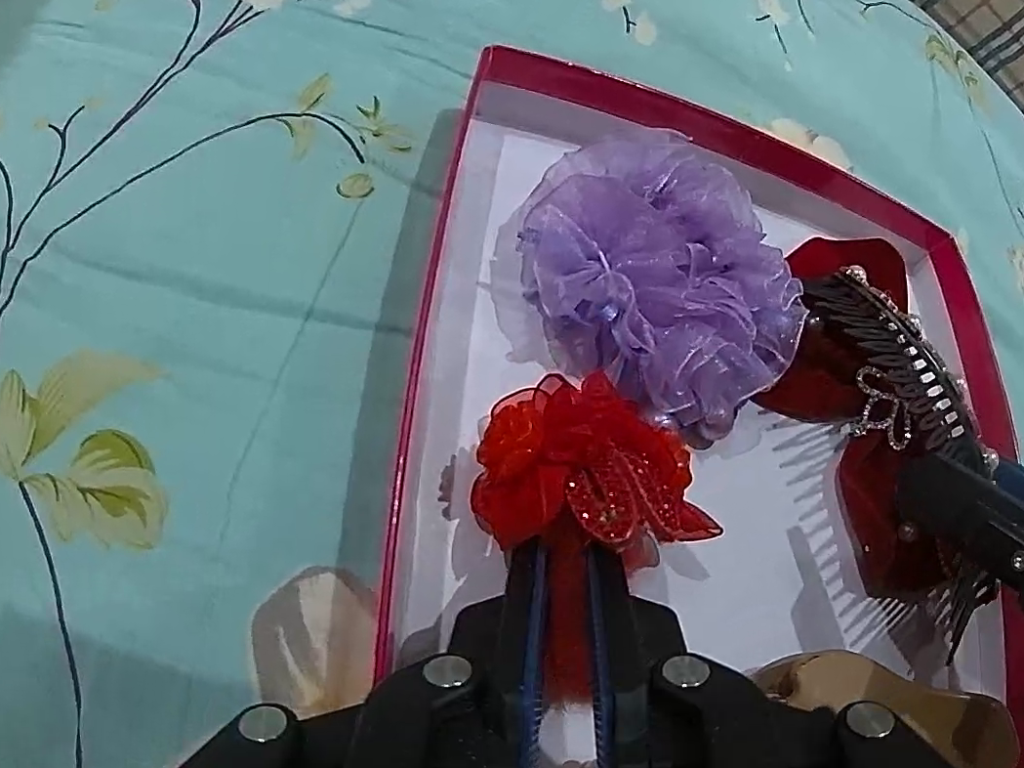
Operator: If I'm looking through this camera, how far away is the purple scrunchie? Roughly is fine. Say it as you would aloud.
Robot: Six inches.
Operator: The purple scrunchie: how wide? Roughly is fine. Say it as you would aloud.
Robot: Three inches.
